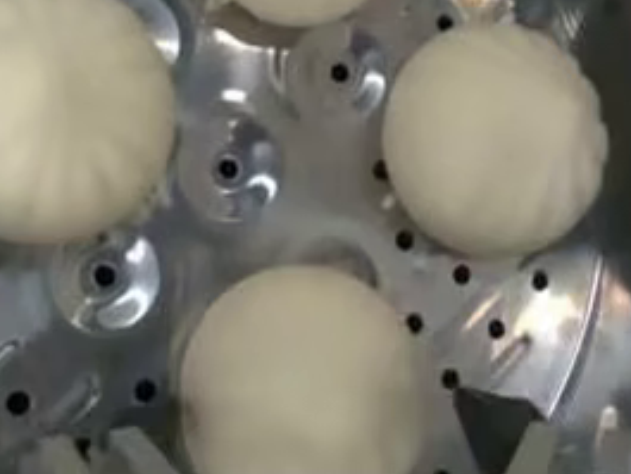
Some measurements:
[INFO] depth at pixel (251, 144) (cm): 24.8
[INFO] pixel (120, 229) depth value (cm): 23.5
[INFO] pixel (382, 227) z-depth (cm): 25.5
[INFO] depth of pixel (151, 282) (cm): 23.7
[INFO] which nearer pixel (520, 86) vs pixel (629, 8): pixel (520, 86)
